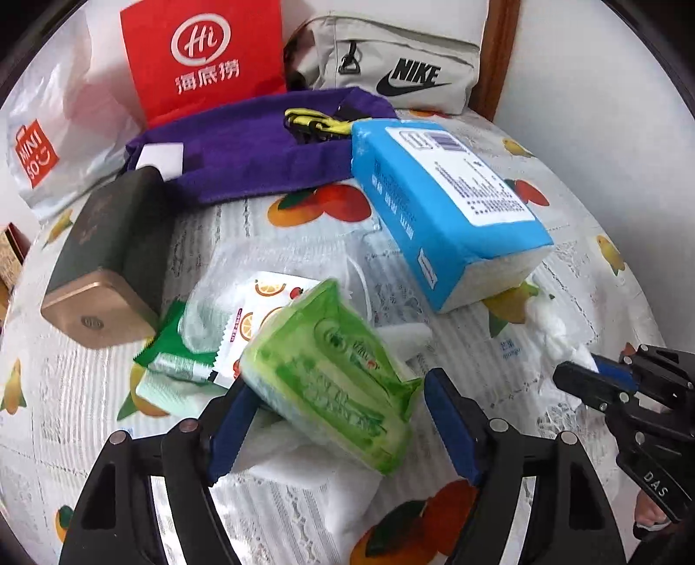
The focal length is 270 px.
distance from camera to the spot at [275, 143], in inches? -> 10.3
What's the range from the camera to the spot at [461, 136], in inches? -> 12.6
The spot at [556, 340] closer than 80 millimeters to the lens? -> no
